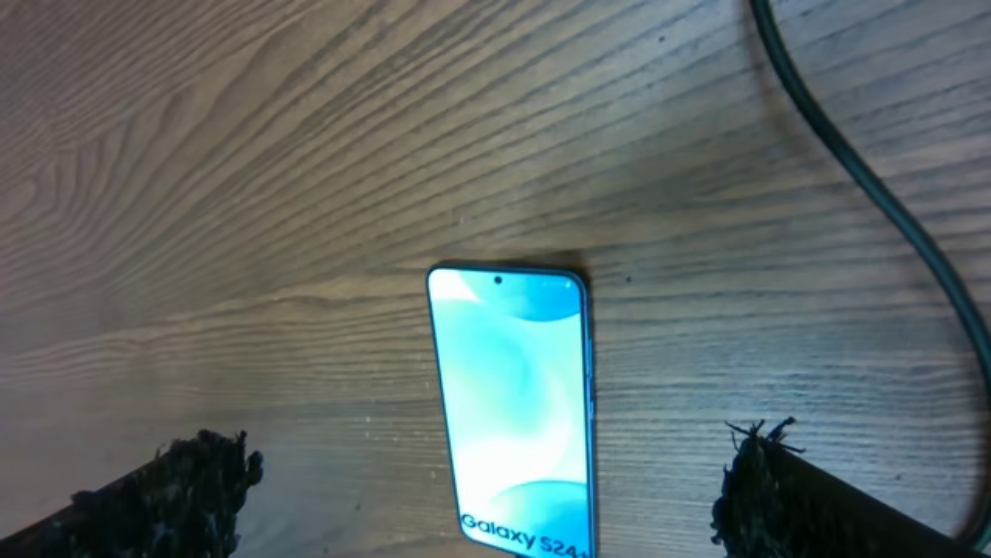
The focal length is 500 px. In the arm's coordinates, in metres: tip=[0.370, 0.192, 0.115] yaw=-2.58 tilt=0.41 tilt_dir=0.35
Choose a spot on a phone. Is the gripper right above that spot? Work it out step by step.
Phone: pixel (507, 310)
Spot straight below the gripper: (613, 269)
Error right in the image ≈ -0.043 m
Error up in the image ≈ -0.023 m
Image right, in the arm's axes = (cos(yaw), sin(yaw)) = (cos(-2.58), sin(-2.58)) = (-0.846, -0.533)
Image up, in the arm's axes = (-sin(yaw), cos(yaw)) = (0.533, -0.846)
Move = error right * image right + error up * image up = -0.043 * (-0.846, -0.533) + (-0.023) * (0.533, -0.846) = (0.024, 0.042) m
Goal = tip + move = (0.370, 0.192) + (0.024, 0.042) = (0.394, 0.234) m
Length of the move = sqrt(0.024^2 + 0.042^2) = 0.048 m
Lined up (within 0.02 m)? 0.048 >= 0.02, so no
